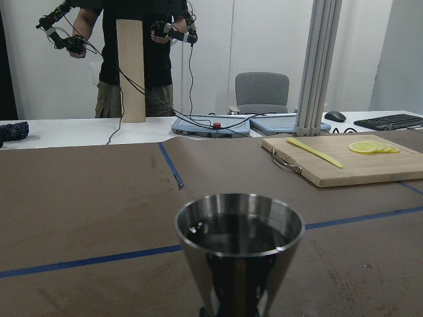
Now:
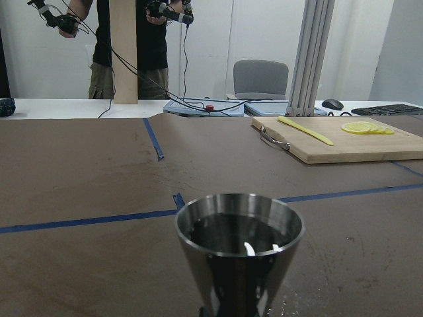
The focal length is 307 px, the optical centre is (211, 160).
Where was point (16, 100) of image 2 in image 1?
[28, 122]
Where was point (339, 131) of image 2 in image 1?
[347, 151]
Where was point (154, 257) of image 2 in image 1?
[191, 291]
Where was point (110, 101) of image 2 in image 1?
[119, 120]
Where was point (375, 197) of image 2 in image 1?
[387, 221]
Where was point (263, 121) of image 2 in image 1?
[273, 143]
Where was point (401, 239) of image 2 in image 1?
[415, 265]
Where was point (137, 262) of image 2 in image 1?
[177, 297]
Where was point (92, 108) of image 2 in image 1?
[103, 128]
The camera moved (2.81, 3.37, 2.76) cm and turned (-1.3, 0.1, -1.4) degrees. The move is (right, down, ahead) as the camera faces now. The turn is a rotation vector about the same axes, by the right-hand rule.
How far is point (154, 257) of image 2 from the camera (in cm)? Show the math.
Match in image 1: (191, 291)
Lens distortion: small
Corrected for the turn = (191, 291) rotated by (1.3, -0.1, 1.4) degrees = (188, 282)
Parallax in x = 188 - 154 = 34 px
Pixels from centre = 188 - 211 = -23 px
Depth = (focal length * move right - pixels from centre * move ahead) / parallax = (307 * 2.81 - (-23) * 2.76) / 34 = (862.67 - (-63.48)) / 34 = 926.15 / 34 = 27.2 cm
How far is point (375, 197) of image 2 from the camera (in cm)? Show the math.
Match in image 1: (387, 221)
Lens distortion: small
Corrected for the turn = (387, 221) rotated by (1.3, -0.1, 1.4) degrees = (384, 218)
Parallax in y = 218 - 197 = 21 px
Pixels from centre = 218 - 160 = 58 px
Depth = (focal length * move down - pixels from centre * move ahead) / parallax = (307 * 3.37 - 58 * 2.76) / 21 = (1034.59 - 160.08) / 21 = 874.51 / 21 = 41.6 cm
